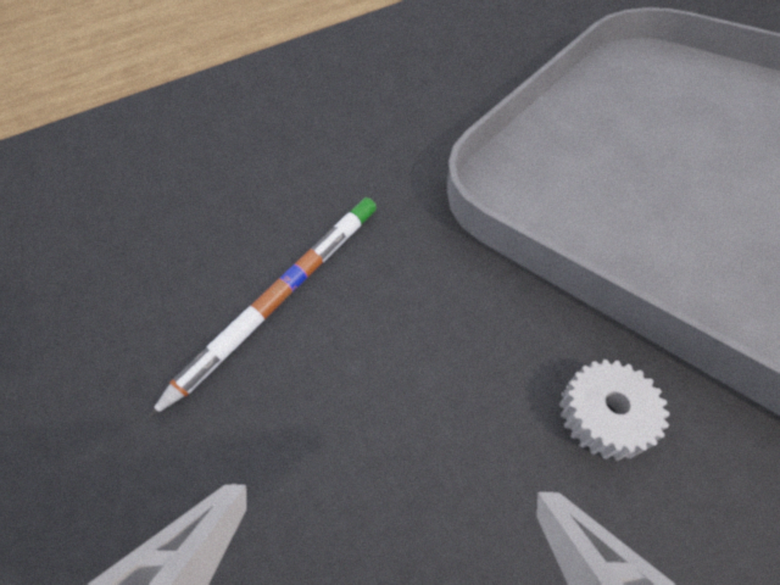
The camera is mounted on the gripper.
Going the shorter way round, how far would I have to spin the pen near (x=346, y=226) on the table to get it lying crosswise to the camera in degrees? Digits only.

52

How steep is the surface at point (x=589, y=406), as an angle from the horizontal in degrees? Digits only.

0

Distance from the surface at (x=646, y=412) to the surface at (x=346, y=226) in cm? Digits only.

15.8

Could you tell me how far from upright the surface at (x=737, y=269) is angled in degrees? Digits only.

90

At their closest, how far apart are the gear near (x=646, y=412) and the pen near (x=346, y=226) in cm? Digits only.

12.9

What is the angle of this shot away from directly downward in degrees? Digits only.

33

